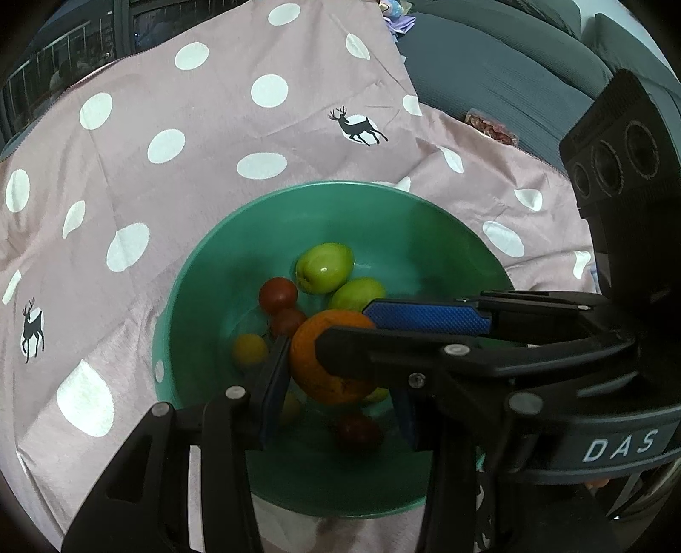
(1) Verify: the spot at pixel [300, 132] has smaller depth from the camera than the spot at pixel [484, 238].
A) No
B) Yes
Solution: A
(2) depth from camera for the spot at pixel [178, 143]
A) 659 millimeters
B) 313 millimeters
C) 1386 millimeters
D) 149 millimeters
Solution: B
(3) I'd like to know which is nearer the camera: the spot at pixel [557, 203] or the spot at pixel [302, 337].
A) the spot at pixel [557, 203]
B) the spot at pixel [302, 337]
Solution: B
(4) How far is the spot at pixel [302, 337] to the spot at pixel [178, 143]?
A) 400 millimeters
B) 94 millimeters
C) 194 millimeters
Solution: A
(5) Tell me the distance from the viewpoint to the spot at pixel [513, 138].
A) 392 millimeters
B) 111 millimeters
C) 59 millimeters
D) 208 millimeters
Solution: A
